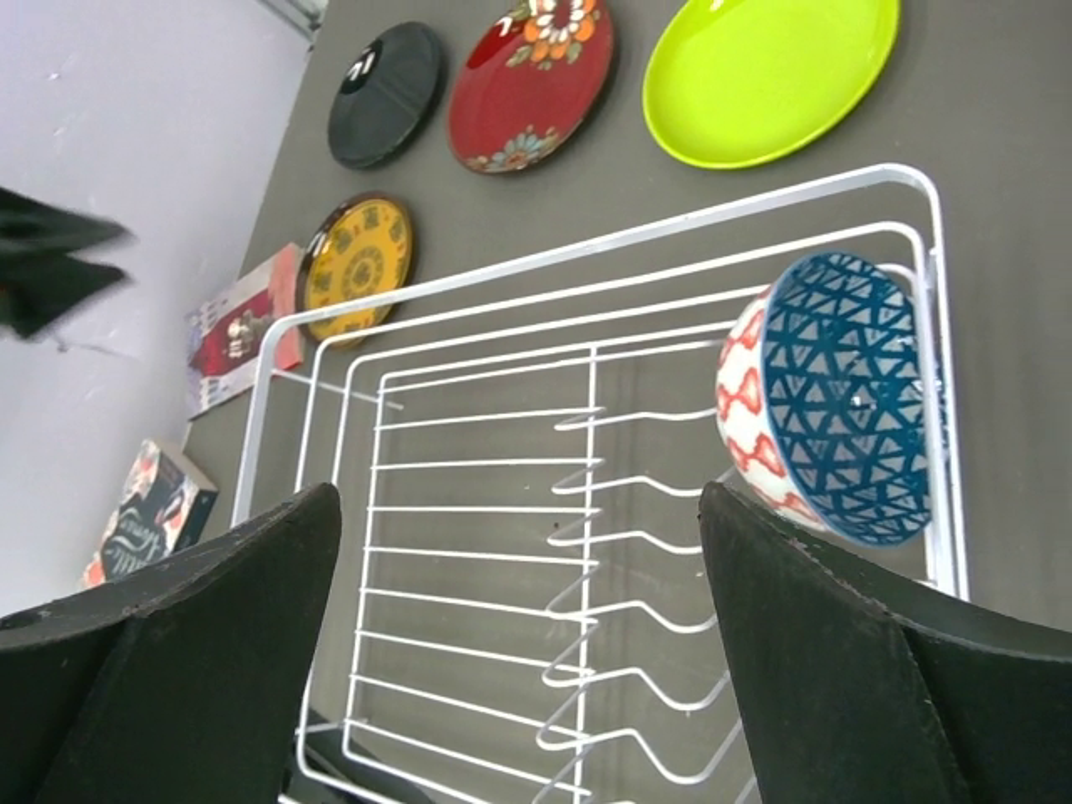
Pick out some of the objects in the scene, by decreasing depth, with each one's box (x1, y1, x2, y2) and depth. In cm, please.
- black plate: [328, 22, 444, 169]; 61.7 cm
- yellow and black plate: [296, 193, 414, 342]; 59.6 cm
- red floral plate: [449, 0, 615, 174]; 51.8 cm
- lime green plate: [643, 0, 899, 169]; 41.3 cm
- white wire dish rack: [263, 164, 968, 804]; 40.9 cm
- blue patterned bowl: [717, 251, 931, 546]; 30.3 cm

